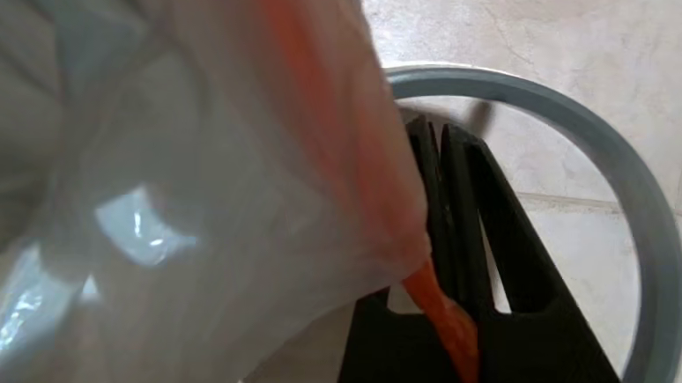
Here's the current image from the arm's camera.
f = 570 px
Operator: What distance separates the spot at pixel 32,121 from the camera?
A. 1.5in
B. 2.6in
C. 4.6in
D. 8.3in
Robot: D. 8.3in
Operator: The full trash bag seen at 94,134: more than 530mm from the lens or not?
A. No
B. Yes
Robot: A. No
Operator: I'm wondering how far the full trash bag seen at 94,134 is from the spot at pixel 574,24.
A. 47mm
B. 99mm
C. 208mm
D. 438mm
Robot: C. 208mm
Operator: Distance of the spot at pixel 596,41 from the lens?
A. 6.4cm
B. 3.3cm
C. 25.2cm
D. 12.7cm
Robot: C. 25.2cm
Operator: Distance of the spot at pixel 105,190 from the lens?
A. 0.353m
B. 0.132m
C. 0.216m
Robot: C. 0.216m
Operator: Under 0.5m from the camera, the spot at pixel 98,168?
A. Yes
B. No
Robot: A. Yes
